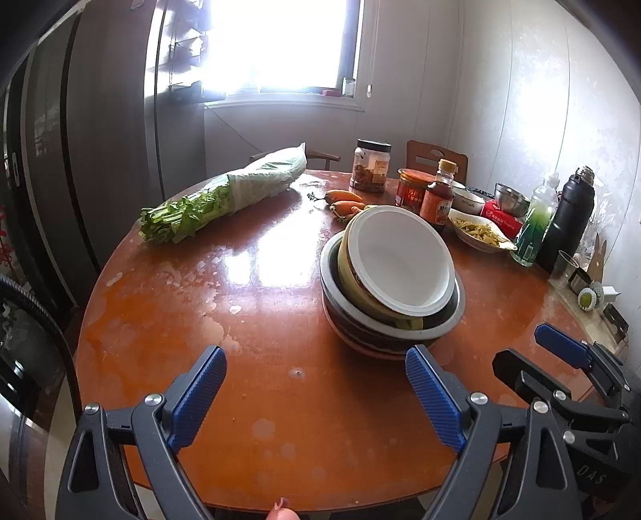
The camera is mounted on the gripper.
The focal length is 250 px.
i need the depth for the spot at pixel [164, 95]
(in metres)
0.597 m

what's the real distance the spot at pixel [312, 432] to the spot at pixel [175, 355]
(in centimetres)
14.4 cm

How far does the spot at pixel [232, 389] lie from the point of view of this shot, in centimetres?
18.5 cm

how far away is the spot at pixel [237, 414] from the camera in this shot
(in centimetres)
16.8 cm

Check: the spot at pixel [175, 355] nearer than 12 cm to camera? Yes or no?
no

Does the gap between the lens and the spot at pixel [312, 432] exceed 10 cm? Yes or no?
yes

